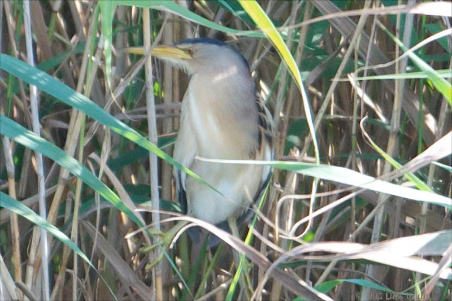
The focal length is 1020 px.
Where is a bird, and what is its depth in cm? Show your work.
Pixel: (218, 132)
Edge pixels: (208, 38), (229, 229)
Apparent span = √((229 − 208)² + (229 − 38)²) = 192 px
Actual span ≈ 16.0 cm
Depth = focal length × actual span / apparent span = 1020 × 16.0 / 192 = 85.0 cm
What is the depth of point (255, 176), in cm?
87.9
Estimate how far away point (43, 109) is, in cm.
82.0
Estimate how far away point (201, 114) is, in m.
0.83
